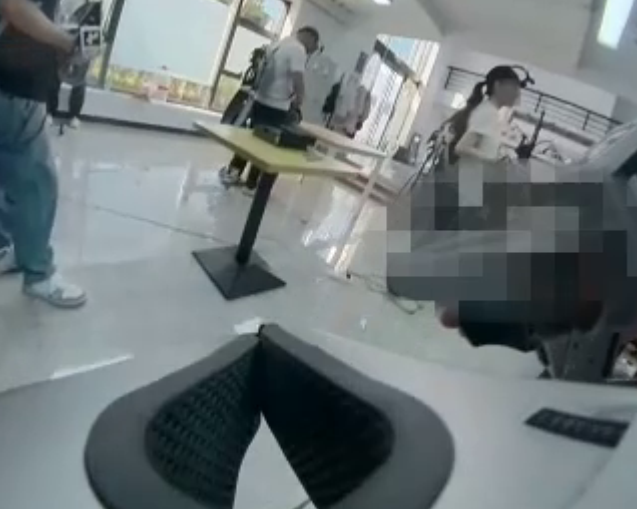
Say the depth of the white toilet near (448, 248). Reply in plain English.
I'd need a view that shows the white toilet, and this one doesn't.
What's the z-distance of pixel (1, 171) from the camera? Reply in plain English.
It's 60.4 cm away.
Give an estimate of the distance between pixel (109, 269) and the standing person near (25, 75). Reply in plain English.
Just about 88.9 cm.
How far from the camera would you say pixel (273, 241) is? Reply in plain English.
That's 201.7 cm.
